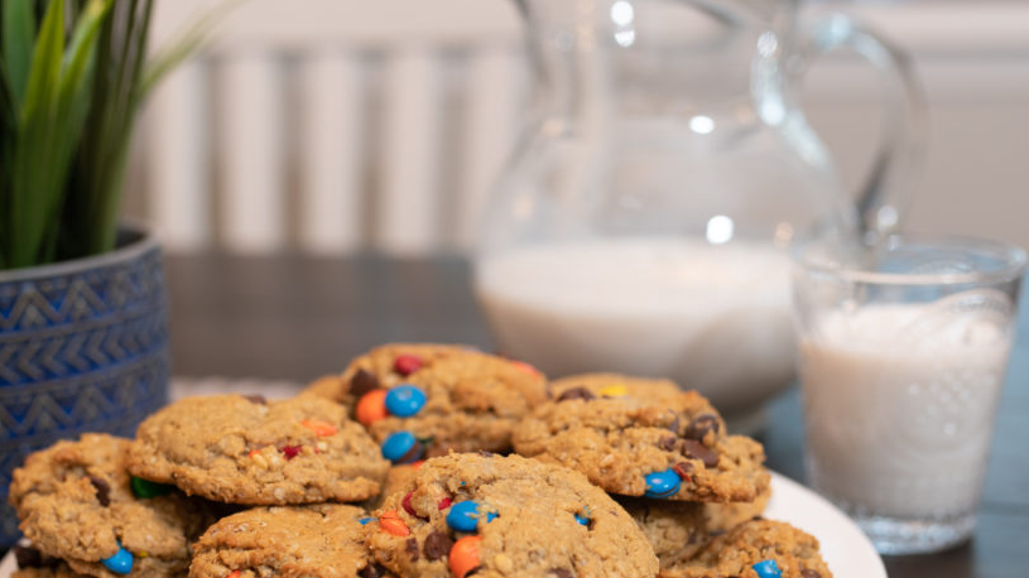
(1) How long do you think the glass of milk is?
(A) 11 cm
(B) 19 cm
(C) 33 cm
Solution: A
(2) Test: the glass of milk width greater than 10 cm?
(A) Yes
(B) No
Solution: B
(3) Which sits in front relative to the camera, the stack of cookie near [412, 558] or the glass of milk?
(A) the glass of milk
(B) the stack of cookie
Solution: B
